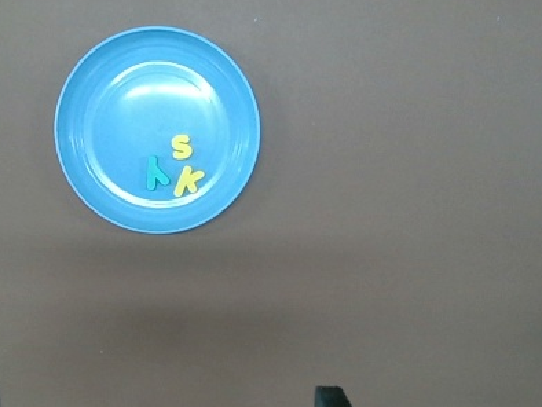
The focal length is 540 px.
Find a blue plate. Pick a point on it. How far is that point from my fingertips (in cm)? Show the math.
Where the fingertips would meet: pixel (159, 398), depth ≈ 16.4 cm
Blue plate: pixel (92, 95), depth ≈ 52.0 cm
Forward = object depth − fingertip depth = 52.0 − 16.4 = 35.6 cm
Right of the fingertips ≈ -8.7 cm
Down from the fingertips ≈ -16.2 cm
Total distance = √(forward² + right² + down²) = √(35.6² + (-8.7)² + (-16.2)²) = 40.1 cm
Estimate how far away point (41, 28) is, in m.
0.524
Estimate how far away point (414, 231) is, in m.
0.542
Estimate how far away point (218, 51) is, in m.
0.494
